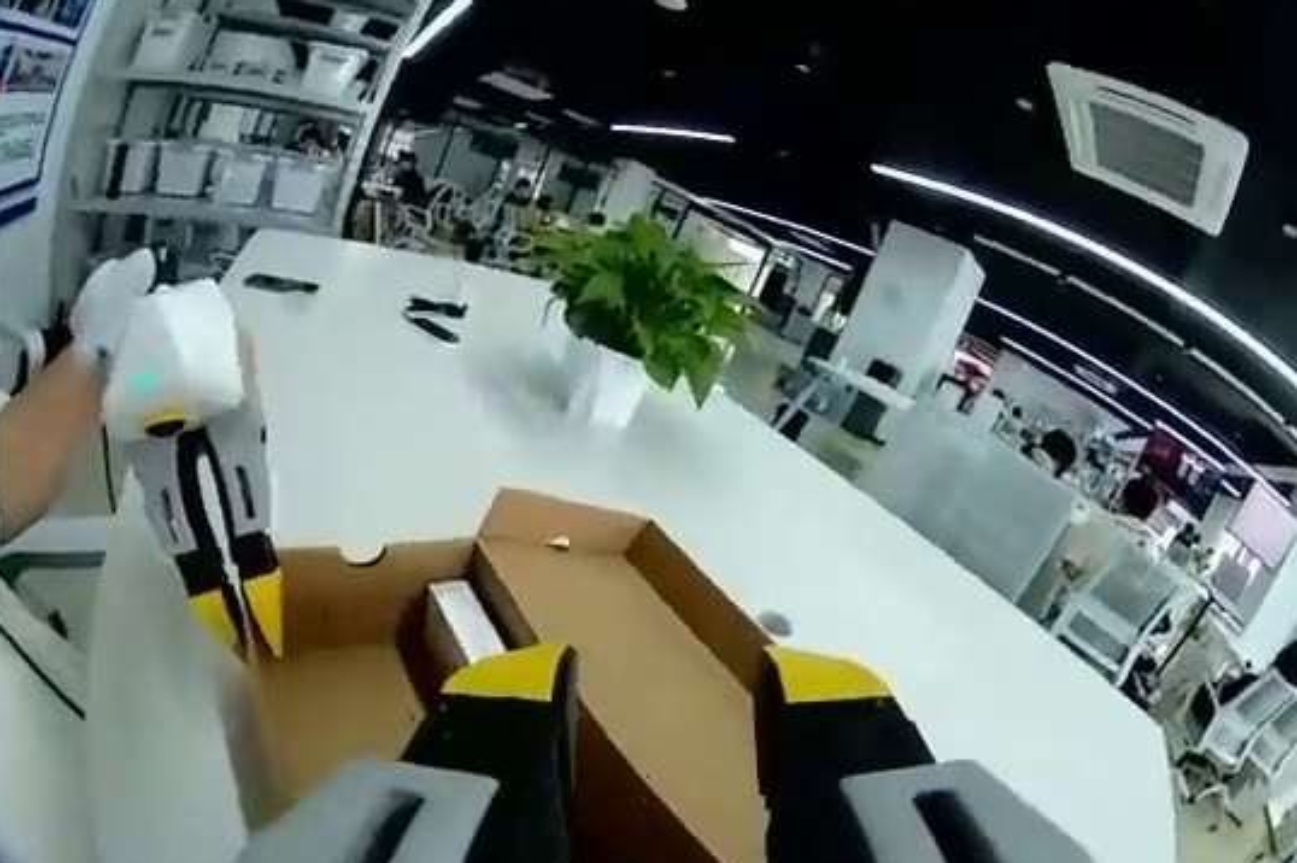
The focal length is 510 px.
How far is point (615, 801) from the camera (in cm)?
19.5
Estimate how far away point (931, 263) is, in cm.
479.3
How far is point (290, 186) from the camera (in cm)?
165.9
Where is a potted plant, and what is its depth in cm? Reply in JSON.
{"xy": [652, 309], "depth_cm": 71.8}
